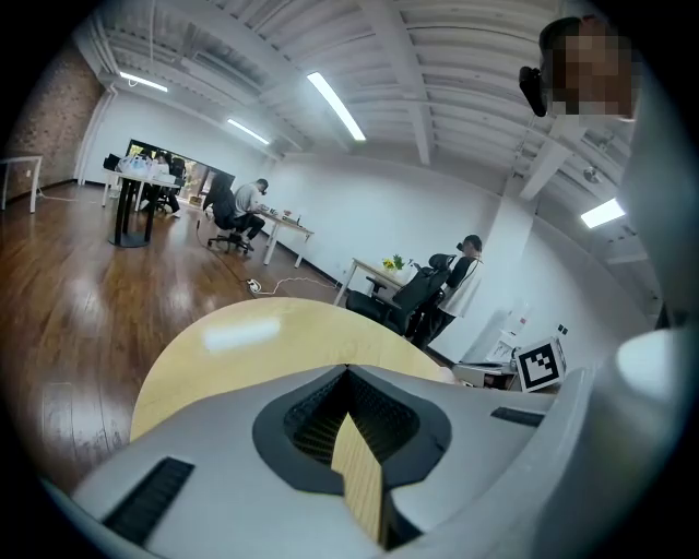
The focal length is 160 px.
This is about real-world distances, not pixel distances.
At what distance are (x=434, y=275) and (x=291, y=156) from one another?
15.509 feet

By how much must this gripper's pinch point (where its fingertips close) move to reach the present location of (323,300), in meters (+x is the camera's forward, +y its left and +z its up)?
(2.201, 0.322, -0.242)

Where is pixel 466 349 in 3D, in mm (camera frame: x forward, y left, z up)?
(1969, -1742, -1011)

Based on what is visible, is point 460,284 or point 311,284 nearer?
point 460,284

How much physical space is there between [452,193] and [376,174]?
1361 millimetres

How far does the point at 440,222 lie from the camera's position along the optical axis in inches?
85.98

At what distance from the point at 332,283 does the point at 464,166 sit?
301.2cm

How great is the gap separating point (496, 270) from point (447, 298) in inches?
45.41

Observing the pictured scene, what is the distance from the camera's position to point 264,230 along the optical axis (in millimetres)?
4202

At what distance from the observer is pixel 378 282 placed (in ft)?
5.51

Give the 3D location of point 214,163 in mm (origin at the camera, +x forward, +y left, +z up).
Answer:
(3226, 3580, 3195)

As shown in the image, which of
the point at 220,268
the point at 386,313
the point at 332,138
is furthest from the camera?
the point at 332,138

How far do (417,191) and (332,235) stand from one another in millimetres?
1724

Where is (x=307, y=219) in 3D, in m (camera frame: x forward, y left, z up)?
(3.491, 0.853, 1.332)

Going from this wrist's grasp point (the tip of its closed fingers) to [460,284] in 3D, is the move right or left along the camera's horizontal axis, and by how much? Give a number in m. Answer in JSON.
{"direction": "right", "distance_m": 1.041}

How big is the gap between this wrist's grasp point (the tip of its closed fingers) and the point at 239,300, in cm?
160.5

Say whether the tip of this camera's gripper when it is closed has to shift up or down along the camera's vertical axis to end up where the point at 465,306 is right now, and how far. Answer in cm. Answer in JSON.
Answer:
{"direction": "down", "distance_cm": 20.2}

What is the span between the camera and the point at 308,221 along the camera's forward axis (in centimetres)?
347.4

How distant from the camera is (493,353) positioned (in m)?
1.75

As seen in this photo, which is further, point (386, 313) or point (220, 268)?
point (220, 268)

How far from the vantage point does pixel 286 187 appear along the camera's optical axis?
3830 mm

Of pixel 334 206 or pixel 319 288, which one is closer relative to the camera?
pixel 319 288

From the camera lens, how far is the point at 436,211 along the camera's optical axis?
7.232 ft

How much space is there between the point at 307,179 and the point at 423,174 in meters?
2.56

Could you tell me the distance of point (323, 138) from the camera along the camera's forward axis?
3132 millimetres

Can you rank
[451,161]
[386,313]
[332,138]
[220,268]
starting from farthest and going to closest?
[332,138] → [451,161] → [220,268] → [386,313]

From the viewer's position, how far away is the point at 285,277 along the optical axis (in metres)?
2.38
